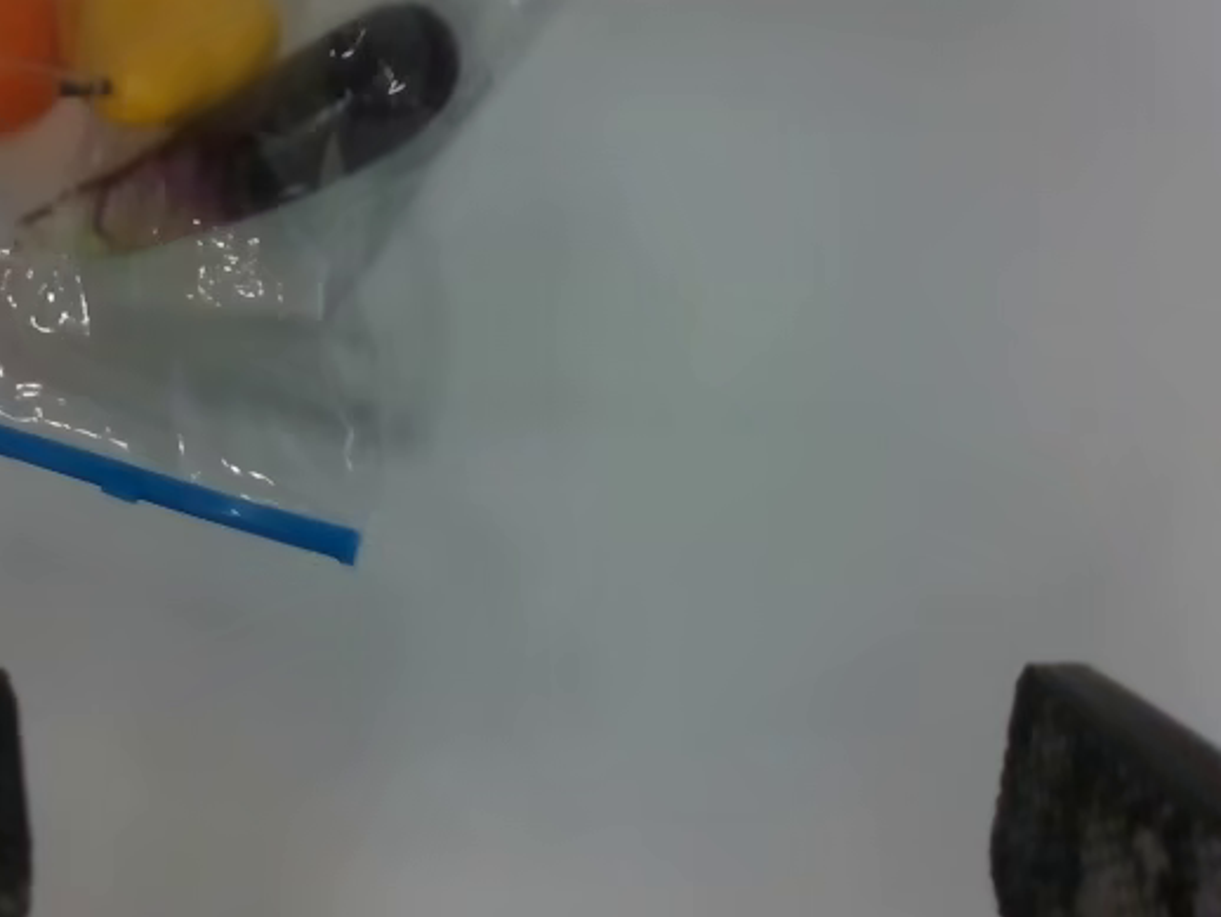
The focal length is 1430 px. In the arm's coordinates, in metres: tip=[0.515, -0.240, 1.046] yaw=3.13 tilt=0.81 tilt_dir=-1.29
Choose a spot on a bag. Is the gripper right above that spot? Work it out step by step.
Bag: pixel (22, 300)
Going straight down, the gripper lands at: (766, 896)
Error right in the picture ≈ -0.247 m
Error up in the picture ≈ 0.207 m
Picture right, in the arm's axes = (cos(yaw), sin(yaw)) = (cos(3.13), sin(3.13)) = (-1.000, 0.012)
Picture up, in the arm's axes = (-sin(yaw), cos(yaw)) = (-0.012, -1.000)
Move = error right * picture right + error up * picture up = -0.247 * (-1.000, 0.012) + 0.207 * (-0.012, -1.000) = (0.245, -0.210) m
New position = tip + move = (0.515, -0.240) + (0.245, -0.210) = (0.760, -0.450) m
Distance to move = sqrt(0.245^2 + (-0.210)^2) = 0.323 m
Lined up (within 0.02 m)? 0.323 >= 0.02, so no
